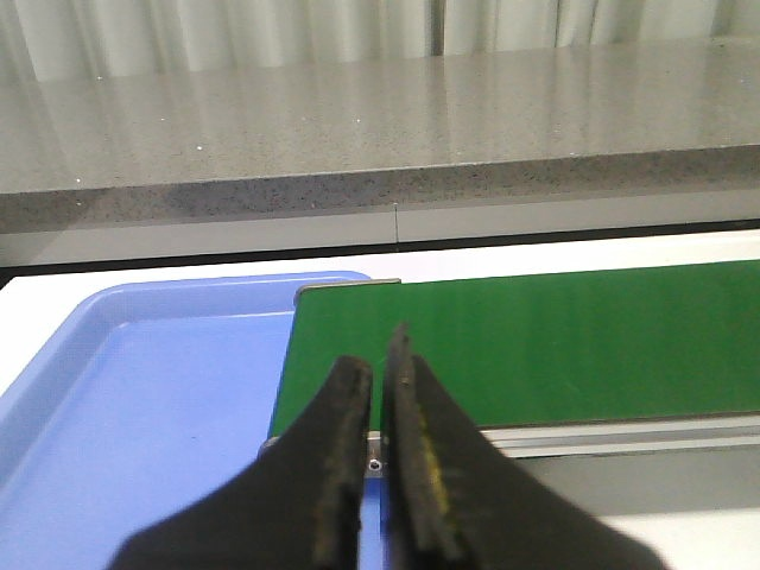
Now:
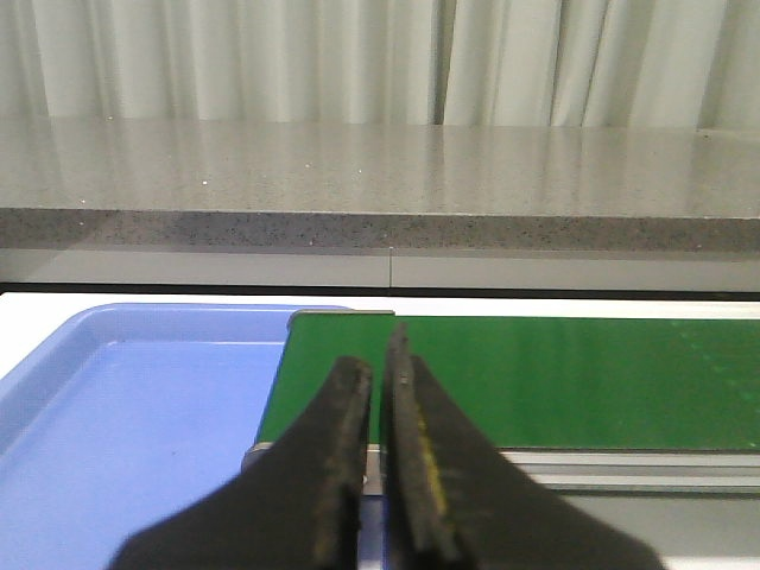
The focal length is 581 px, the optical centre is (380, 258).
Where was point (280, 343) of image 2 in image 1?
[289, 315]
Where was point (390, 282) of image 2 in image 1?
[396, 237]
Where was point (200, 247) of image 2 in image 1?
[201, 218]
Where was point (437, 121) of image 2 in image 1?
[437, 52]
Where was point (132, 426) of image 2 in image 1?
[151, 411]
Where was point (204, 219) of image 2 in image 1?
[202, 189]
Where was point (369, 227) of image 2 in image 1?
[371, 184]
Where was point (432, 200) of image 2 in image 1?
[435, 149]
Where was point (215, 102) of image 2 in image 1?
[204, 52]
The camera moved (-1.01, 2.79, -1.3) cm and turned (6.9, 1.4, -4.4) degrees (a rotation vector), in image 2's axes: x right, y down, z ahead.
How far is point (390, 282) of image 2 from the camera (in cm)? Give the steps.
Match in image 1: (396, 237)
Lens distortion: small
Corrected for the turn = (396, 237) rotated by (-6.9, -1.4, 4.4) degrees = (381, 308)
Disparity in y = 308 - 282 = 26 px
Pixels from centre = 308 - 258 = 50 px
Depth = (focal length * move down - pixels from centre * move ahead) / disparity = (581 * 2.79 - 50 * (-1.3)) / 26 = (1620.99 - (-65)) / 26 = 1685.99 / 26 = 64.8 cm
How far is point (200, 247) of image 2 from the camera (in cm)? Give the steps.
Match in image 1: (201, 218)
Lens distortion: small
Corrected for the turn = (201, 218) rotated by (-6.9, -1.4, 4.4) degrees = (187, 274)
Disparity in y = 274 - 247 = 27 px
Pixels from centre = 274 - 258 = 16 px
Depth = (focal length * move down - pixels from centre * move ahead) / disparity = (581 * 2.79 - 16 * (-1.3)) / 27 = (1620.99 - (-20.8)) / 27 = 1641.79 / 27 = 60.8 cm
